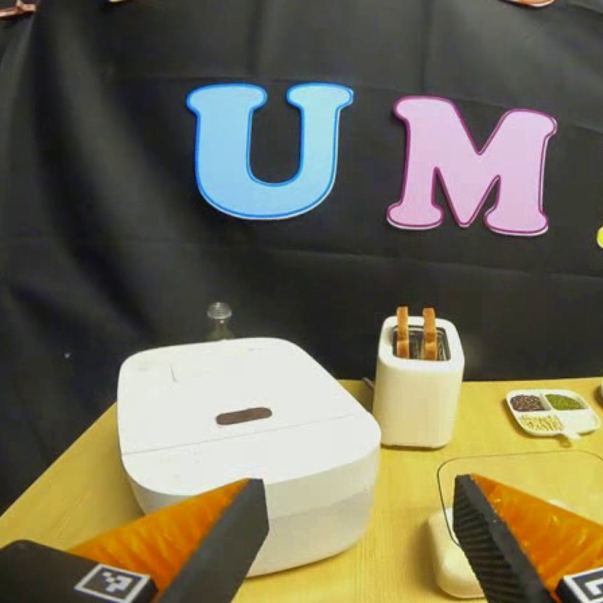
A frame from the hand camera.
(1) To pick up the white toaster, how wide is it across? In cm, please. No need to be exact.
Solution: Around 12 centimeters
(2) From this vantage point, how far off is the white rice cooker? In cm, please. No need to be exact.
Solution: Around 30 centimeters
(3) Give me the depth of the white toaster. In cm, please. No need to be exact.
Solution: Around 57 centimeters
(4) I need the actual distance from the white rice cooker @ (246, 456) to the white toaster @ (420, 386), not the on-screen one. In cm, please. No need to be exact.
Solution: Around 32 centimeters
